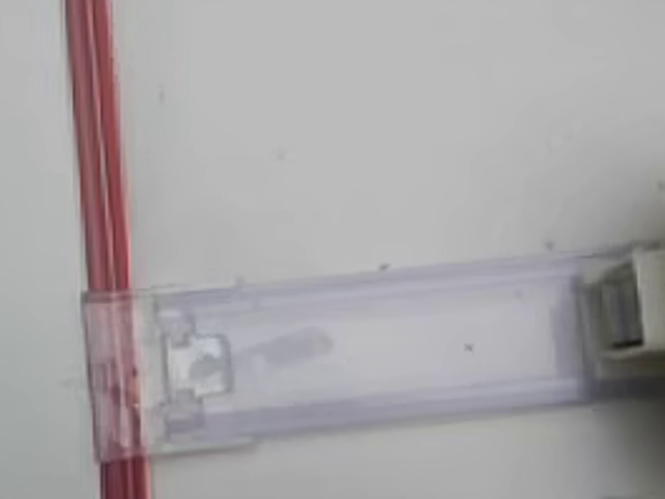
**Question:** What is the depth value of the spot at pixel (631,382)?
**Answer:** 11.1 inches.

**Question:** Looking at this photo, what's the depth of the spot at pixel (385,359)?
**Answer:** 11.1 inches.

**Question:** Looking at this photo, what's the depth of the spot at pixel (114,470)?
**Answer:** 10.9 inches.

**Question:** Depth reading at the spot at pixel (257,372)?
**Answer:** 11.1 inches.

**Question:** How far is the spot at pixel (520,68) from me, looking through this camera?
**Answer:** 11.6 inches.

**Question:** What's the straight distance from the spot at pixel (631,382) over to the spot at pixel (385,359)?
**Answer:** 2.2 inches.

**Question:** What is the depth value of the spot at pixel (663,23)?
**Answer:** 11.7 inches.

